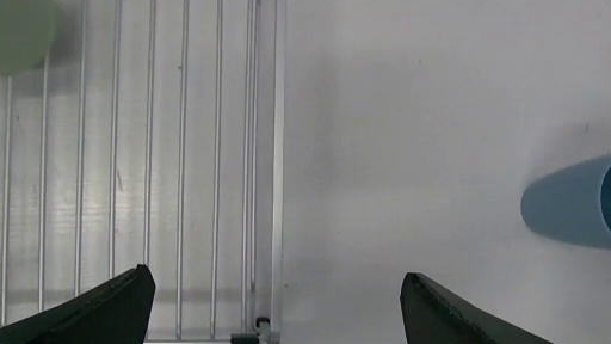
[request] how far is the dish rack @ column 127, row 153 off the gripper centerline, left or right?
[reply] Something like 0.131 m to the left.
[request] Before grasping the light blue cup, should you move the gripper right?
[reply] yes
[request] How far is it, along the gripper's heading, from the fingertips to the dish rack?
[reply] 0.200 m more.
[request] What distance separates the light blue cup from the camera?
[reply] I'd estimate 0.406 m.
